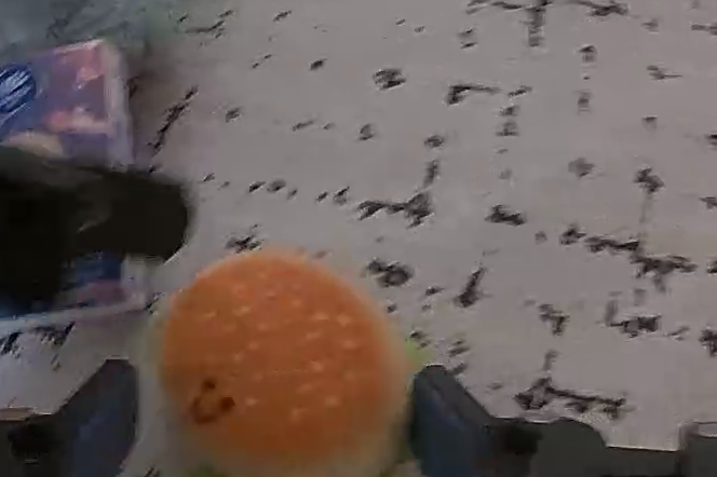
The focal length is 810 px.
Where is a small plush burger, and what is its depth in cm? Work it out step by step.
Position in the image: (282, 367)
Edge pixels: (160, 376), (409, 376)
Size in pixels = 409 − 160 = 249 px
Actual size ≈ 4.0 cm
Distance from the camera = focal length × actual size / size in pixels = 810 × 4.0 / 249 = 13.0 cm
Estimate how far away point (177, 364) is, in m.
0.126
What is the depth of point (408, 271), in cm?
19.8
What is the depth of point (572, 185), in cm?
20.3
